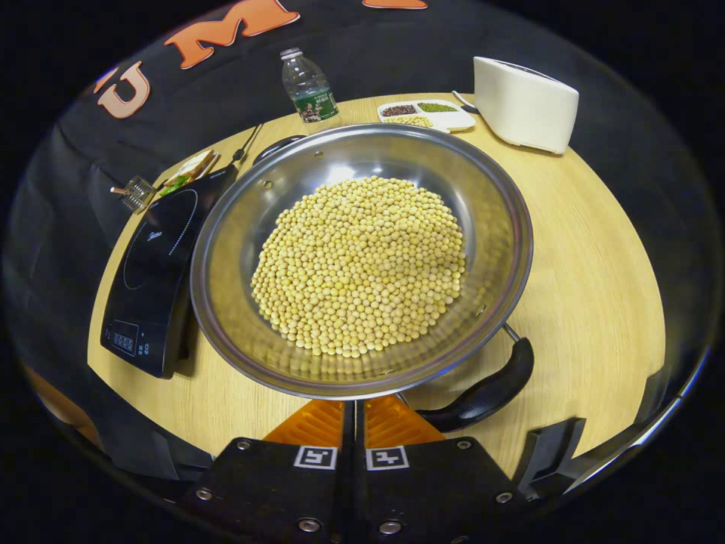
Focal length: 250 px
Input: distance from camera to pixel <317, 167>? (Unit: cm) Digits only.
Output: 22.1
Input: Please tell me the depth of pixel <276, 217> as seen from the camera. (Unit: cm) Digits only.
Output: 22.4
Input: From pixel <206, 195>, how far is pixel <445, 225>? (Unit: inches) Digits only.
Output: 12.7
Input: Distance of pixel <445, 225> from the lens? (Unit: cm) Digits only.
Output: 19.0
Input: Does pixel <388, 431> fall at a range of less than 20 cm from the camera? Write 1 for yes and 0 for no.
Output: 1
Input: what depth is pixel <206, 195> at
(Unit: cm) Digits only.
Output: 29.8
